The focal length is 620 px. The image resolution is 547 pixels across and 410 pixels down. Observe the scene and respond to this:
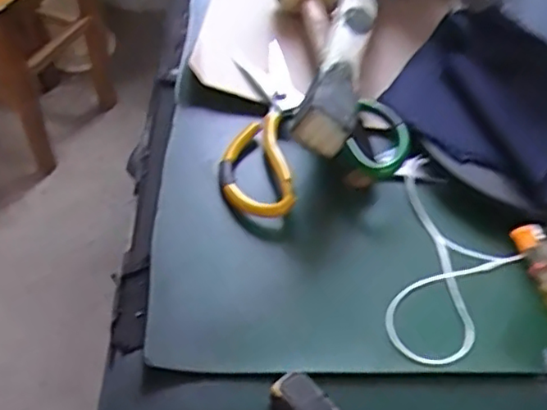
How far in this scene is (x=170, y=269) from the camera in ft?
1.309

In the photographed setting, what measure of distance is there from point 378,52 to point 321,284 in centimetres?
26.3

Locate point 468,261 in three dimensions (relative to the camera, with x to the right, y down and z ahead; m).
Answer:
(0.136, 0.039, 0.425)

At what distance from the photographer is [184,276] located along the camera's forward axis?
396mm

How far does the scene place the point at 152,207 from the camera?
429mm

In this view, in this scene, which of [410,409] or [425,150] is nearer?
[410,409]

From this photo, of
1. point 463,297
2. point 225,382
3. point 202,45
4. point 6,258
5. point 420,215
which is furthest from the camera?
point 6,258

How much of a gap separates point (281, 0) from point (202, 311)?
0.342 m

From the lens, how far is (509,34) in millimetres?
564

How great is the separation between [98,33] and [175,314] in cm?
123.7

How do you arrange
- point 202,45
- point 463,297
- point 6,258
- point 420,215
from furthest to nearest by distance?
point 6,258 > point 202,45 > point 420,215 > point 463,297

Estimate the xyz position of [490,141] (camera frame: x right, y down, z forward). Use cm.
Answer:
(16.9, -5.0, 47.6)

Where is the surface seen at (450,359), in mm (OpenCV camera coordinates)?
(109, 95, 378)

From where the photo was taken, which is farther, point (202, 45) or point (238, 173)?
point (202, 45)

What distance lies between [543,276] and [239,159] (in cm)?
23.4

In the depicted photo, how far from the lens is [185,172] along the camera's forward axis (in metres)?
0.451

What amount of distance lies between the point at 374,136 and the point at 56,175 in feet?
3.511

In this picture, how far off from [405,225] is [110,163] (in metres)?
1.087

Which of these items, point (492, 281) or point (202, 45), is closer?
point (492, 281)

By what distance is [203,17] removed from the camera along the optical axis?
59.2cm

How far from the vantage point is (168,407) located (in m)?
0.346

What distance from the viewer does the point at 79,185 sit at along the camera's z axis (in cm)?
139.3

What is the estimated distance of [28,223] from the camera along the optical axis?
53.36 inches
